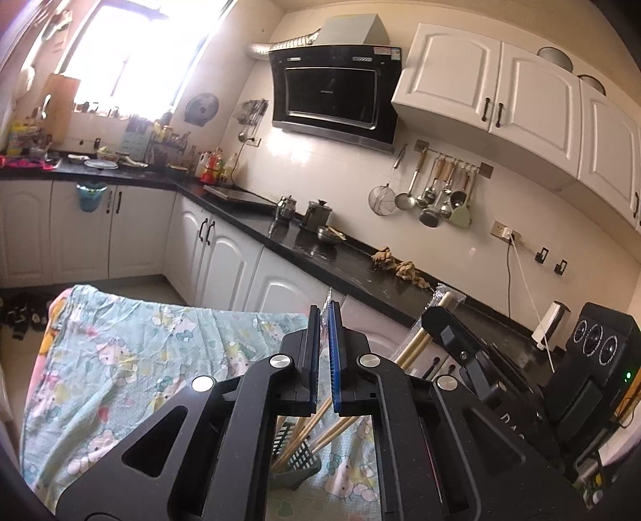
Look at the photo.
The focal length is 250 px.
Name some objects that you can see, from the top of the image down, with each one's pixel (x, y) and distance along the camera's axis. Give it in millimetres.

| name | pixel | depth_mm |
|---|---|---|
| metal strainer | [381, 198] | 1244 |
| metal ladle | [458, 198] | 1038 |
| metal ladle | [405, 201] | 1205 |
| metal ladle | [423, 201] | 1155 |
| silver metal kettle | [285, 210] | 1300 |

